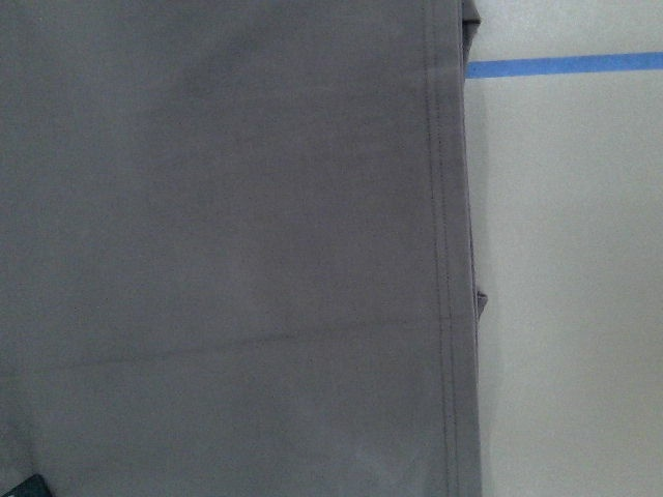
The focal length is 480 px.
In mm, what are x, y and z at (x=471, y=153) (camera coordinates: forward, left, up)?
(294, -85, 57)

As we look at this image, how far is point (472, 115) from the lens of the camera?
29.3 centimetres

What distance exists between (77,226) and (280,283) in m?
0.149

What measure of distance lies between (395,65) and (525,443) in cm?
24.5

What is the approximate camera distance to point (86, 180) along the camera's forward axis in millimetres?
328

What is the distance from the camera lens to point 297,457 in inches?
12.16

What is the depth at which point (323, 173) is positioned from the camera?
304 millimetres

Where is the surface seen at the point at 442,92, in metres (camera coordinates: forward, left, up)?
(0.292, -0.067, 0.094)

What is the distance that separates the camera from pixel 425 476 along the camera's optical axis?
0.298 m

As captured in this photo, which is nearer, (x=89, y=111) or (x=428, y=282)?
(x=428, y=282)

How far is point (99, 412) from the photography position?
32.8 cm

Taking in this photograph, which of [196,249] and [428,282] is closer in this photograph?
[428,282]

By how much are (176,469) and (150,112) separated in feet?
0.786

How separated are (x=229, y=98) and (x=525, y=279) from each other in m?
0.219

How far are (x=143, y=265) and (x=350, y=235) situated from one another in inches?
5.58

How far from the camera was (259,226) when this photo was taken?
12.25 inches

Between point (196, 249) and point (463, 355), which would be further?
point (196, 249)

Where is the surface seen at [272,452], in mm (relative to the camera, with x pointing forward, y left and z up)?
(311, 39, -134)

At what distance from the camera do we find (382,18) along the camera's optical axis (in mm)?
297

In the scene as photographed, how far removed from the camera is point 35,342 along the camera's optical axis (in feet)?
1.099

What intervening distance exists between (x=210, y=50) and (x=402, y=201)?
16.0cm
